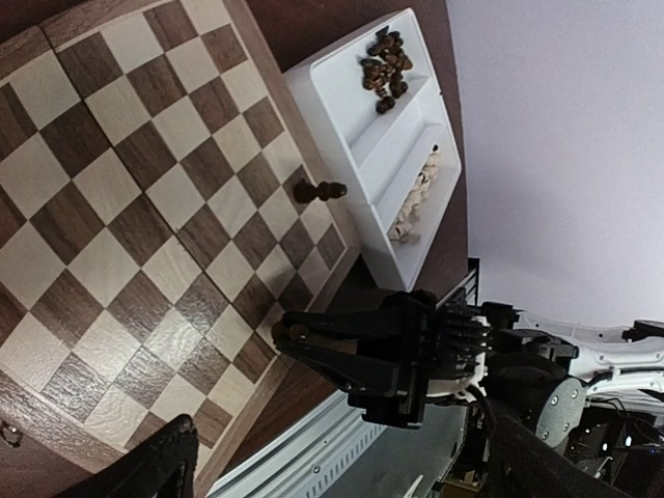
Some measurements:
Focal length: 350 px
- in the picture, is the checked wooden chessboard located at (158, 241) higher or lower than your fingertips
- In the picture, the checked wooden chessboard located at (158, 241) appears higher than the fingertips.
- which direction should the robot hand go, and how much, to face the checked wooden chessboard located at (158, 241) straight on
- The offset is 10.5cm to the left and 2.3cm up.
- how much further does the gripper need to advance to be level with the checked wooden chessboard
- About 10.1cm along the axis.
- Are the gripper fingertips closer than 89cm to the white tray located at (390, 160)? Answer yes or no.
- Yes
